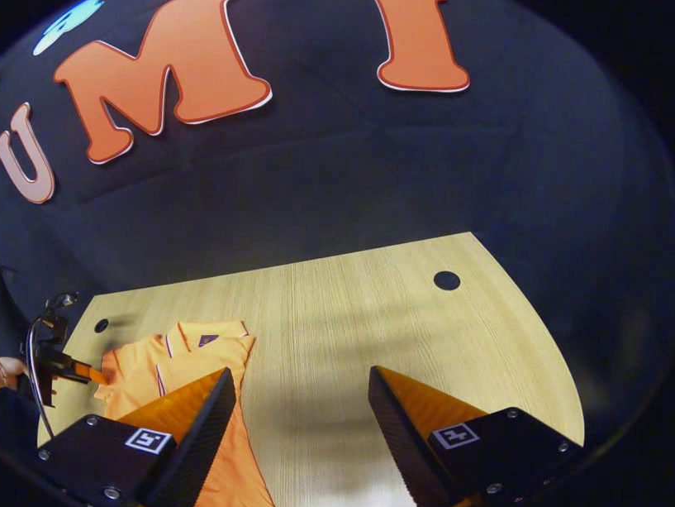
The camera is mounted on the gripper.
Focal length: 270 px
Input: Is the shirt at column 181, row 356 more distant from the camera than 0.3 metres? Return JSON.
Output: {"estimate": true}
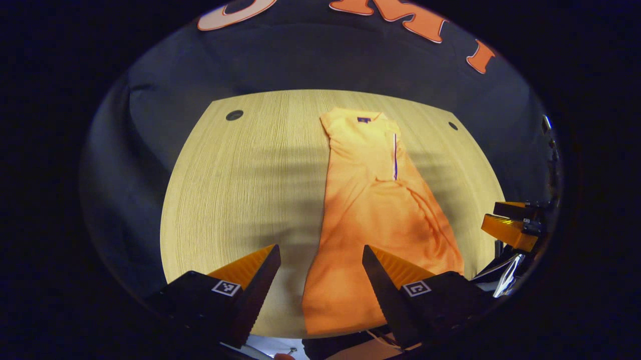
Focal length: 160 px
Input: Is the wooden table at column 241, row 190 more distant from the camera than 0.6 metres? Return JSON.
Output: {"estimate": false}
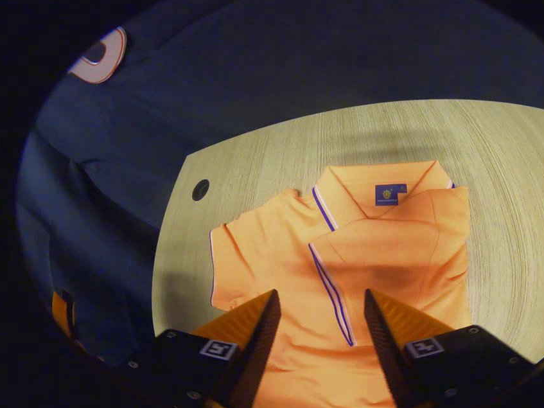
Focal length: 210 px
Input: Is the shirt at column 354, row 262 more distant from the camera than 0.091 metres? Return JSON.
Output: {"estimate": true}
